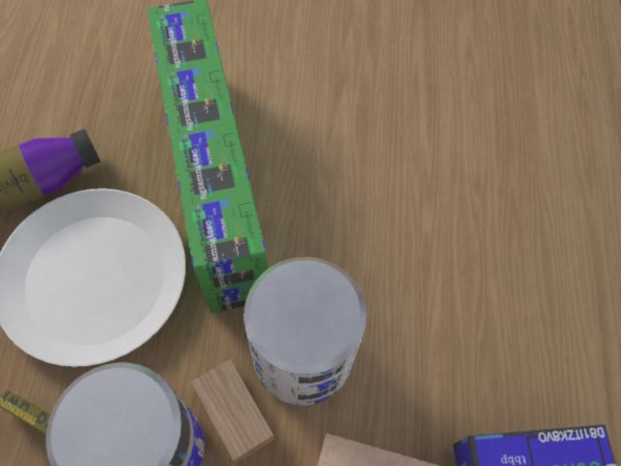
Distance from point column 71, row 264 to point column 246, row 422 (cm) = 19cm
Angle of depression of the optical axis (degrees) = 65 deg
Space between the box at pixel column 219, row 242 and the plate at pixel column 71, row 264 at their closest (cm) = 1cm
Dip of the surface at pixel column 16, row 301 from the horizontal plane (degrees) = 35 deg
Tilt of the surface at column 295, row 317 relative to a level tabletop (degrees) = 0 deg
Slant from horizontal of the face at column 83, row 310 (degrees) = 0 deg
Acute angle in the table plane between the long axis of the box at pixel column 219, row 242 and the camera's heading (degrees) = 17 deg
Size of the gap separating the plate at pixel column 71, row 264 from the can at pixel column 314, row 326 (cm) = 6cm
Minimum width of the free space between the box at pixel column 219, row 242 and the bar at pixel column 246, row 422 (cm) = 4cm
